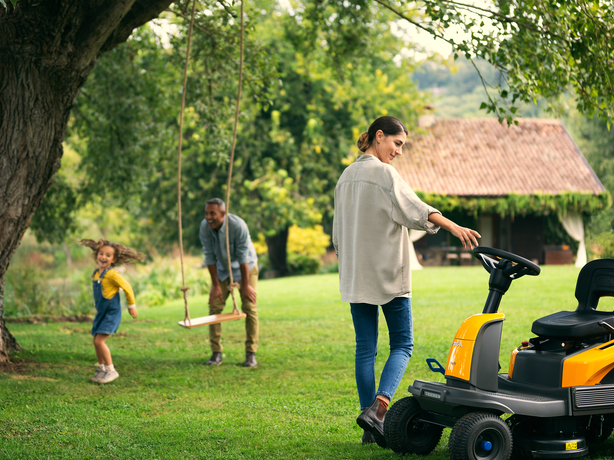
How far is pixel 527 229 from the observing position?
1014 inches

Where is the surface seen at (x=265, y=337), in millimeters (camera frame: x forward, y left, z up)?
(8708, 590, -1548)

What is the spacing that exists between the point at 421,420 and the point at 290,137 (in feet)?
61.5

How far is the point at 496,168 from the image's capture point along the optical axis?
24.2 meters

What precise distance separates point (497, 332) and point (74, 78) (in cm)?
478

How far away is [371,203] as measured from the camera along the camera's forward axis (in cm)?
376

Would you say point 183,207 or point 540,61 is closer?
point 540,61

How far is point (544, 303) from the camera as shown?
1081 cm

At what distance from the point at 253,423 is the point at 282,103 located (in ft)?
60.6

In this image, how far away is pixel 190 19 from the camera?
7.49 meters

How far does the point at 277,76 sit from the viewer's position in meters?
9.25

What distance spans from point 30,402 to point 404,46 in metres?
20.1

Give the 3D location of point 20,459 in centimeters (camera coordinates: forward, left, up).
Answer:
(374, 176, -141)

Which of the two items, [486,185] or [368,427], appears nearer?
[368,427]

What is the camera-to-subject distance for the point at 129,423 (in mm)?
4510

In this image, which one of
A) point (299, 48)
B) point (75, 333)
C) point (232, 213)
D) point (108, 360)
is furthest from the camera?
point (232, 213)

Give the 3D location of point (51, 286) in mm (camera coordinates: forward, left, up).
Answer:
(14851, 6235, -1379)

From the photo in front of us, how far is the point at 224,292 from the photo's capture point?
22.3ft

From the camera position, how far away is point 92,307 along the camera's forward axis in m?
13.6

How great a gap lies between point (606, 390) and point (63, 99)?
17.8 feet

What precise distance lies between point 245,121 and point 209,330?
7.97 metres

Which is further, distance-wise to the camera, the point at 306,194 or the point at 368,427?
the point at 306,194

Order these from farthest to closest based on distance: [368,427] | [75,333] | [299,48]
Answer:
1. [299,48]
2. [75,333]
3. [368,427]
